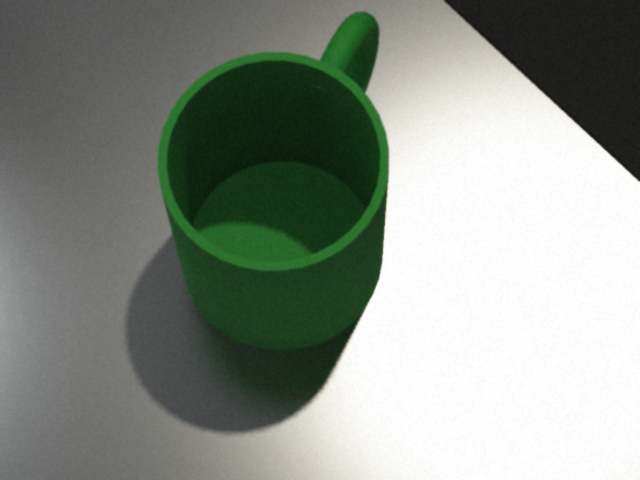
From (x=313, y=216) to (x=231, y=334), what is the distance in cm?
5.3

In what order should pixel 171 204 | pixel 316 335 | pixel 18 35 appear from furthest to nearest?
pixel 18 35, pixel 316 335, pixel 171 204

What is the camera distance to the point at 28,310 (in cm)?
72.8

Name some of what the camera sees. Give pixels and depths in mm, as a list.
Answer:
- mug (280,190): 737 mm

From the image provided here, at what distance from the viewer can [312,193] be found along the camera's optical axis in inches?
28.99

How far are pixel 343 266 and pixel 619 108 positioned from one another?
800mm

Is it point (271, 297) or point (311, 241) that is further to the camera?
point (311, 241)

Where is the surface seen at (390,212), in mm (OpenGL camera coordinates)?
(26, 10, -738)

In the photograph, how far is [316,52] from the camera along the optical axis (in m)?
0.757

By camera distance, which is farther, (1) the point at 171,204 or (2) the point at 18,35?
(2) the point at 18,35

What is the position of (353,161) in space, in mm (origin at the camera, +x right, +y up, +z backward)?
(12, 27, -705)

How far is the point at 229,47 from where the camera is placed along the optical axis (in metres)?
0.758

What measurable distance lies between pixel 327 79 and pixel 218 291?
0.080 metres

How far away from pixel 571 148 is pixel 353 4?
0.326 feet

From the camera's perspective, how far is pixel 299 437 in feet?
2.340

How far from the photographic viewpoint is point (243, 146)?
28.24 inches

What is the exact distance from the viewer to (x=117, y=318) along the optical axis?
72.7 cm

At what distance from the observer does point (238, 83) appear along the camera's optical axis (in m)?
0.661
